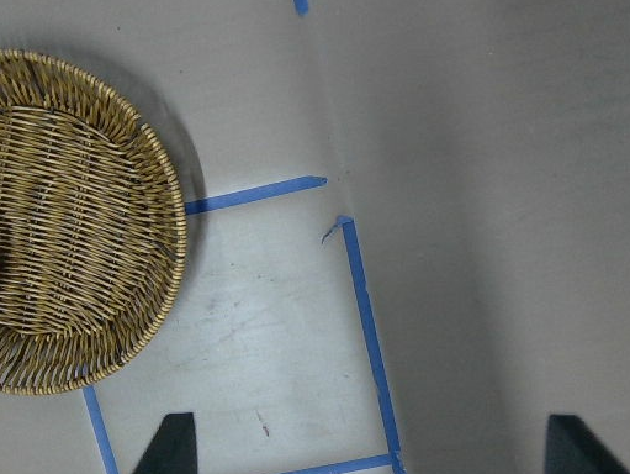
The distance between the lens and the spot at pixel (387, 367) is 46.5 cm.
In camera coordinates, the spot at pixel (296, 43) has a depth of 42.0 cm.
Looking through the camera, the spot at pixel (130, 262) is about 44.8 cm away.
From the lens, the spot at pixel (171, 349) is about 46.8 cm away.
The estimated depth of the spot at pixel (127, 288) from the camera is 45.3 cm.
